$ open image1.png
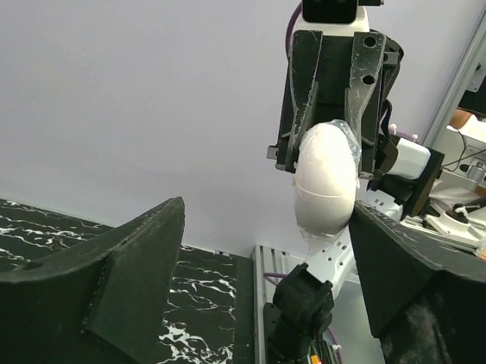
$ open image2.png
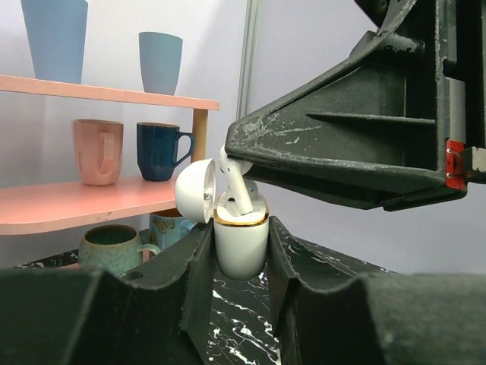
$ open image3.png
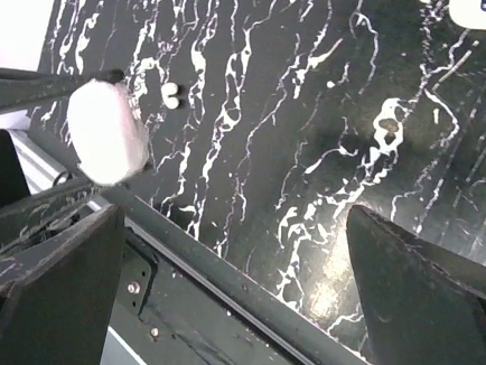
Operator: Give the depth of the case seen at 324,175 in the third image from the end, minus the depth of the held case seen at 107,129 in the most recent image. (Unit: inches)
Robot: -1.4 in.
